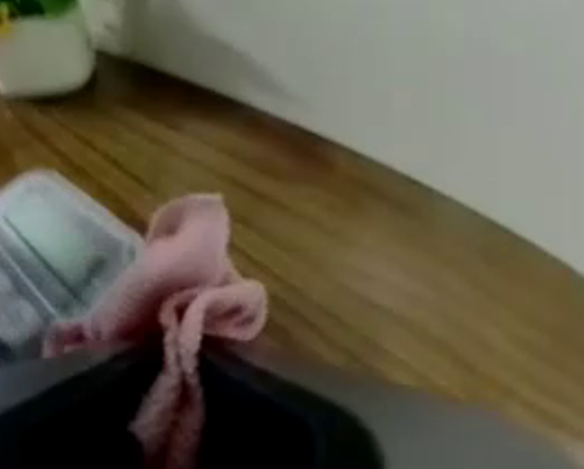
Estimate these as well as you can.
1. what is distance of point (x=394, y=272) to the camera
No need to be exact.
Maybe 19cm.
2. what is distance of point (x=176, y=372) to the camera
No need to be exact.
Maybe 10cm.
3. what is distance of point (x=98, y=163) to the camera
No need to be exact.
Maybe 20cm.
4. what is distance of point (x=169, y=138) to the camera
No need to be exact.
Maybe 23cm.
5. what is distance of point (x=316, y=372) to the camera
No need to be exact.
Maybe 9cm.
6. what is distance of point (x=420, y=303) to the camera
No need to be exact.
Maybe 18cm.
